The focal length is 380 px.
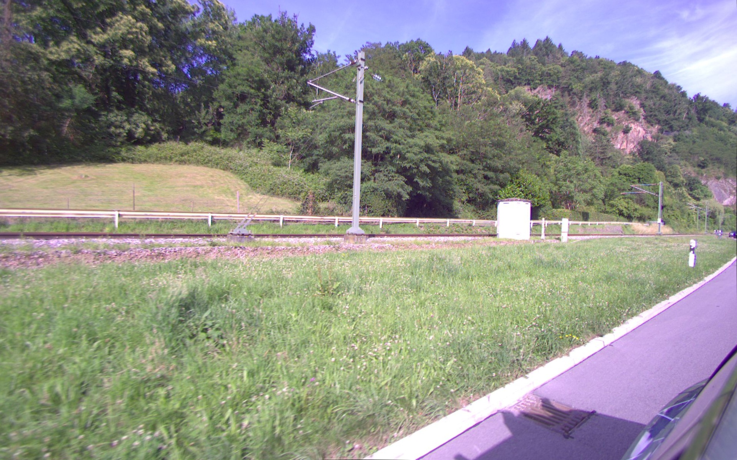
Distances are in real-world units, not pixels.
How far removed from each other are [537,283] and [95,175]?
34.6 meters

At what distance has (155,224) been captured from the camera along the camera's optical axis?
17.7 meters

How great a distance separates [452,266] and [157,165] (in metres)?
38.8

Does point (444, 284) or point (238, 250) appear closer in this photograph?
point (444, 284)

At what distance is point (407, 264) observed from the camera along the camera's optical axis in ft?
29.1

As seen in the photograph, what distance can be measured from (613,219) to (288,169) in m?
67.1

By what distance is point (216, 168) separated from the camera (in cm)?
4018

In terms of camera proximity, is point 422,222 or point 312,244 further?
point 422,222

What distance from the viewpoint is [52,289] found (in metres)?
4.78

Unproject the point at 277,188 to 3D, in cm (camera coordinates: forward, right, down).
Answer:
(3385, -766, -322)

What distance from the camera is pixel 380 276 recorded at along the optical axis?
7903 millimetres

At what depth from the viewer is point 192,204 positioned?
27.1 m

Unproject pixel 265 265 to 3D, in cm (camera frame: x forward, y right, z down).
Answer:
(819, -211, 82)

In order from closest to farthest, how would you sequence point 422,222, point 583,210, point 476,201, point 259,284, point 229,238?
1. point 259,284
2. point 229,238
3. point 422,222
4. point 476,201
5. point 583,210

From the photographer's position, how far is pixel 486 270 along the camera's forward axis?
9142mm

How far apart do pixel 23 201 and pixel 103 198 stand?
3.88 meters

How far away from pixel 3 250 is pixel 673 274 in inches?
602

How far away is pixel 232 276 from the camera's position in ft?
22.3

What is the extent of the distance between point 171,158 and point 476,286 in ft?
135

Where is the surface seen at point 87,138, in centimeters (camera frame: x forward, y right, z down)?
(3712, -2686, -821)

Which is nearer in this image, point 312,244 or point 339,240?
point 312,244

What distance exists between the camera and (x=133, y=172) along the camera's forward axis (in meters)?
34.2

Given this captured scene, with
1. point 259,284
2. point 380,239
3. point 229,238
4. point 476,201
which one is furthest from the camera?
point 476,201
